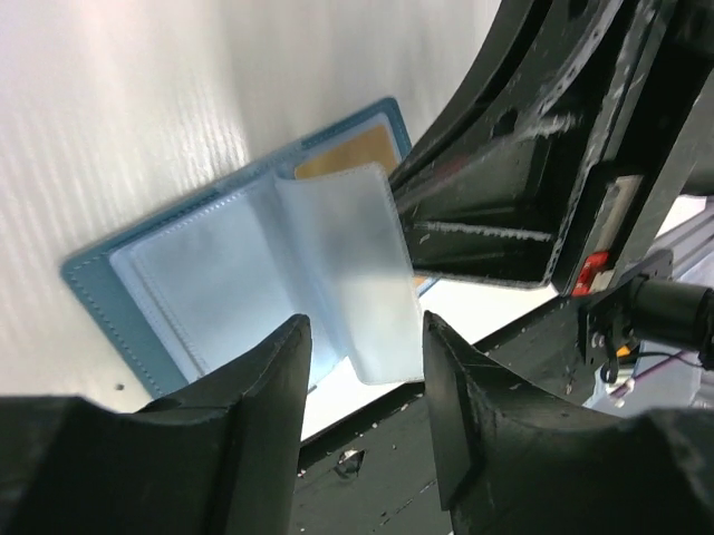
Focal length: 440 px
**Question:** How far off is the table seen at (134,112) from whoever took this picture?
**Answer:** ~0.144 m

**Question:** How far into the scene is the card holder seen at (212,301), counting from the camera?
**Answer:** ~0.169 m

**Question:** How far away from the viewer does pixel (270,269) sit?
**Answer:** ~0.179 m

**Question:** Tell me how far into the scene pixel (435,504) sits, measured from the camera.
**Answer:** ~0.285 m

**Question:** What is the direct line distance between the card holder seen at (212,301) and the table seen at (134,112)?
**Answer:** ~0.072 m

